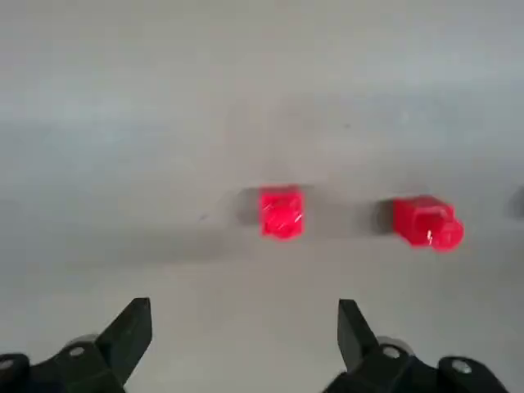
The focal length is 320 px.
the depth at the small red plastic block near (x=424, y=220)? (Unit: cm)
24.7 cm.

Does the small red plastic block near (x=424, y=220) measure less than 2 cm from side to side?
No.

